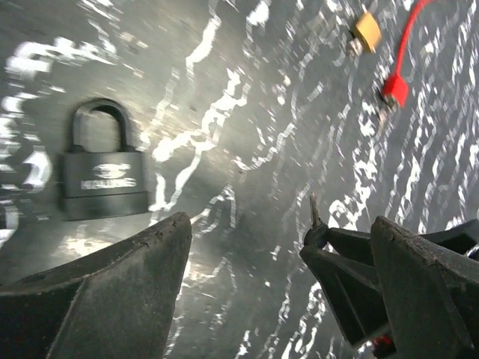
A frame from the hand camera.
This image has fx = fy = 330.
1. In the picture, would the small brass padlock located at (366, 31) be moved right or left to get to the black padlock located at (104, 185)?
left
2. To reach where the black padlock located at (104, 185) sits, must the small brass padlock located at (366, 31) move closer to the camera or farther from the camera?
closer
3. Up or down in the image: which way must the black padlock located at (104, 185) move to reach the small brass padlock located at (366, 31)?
up
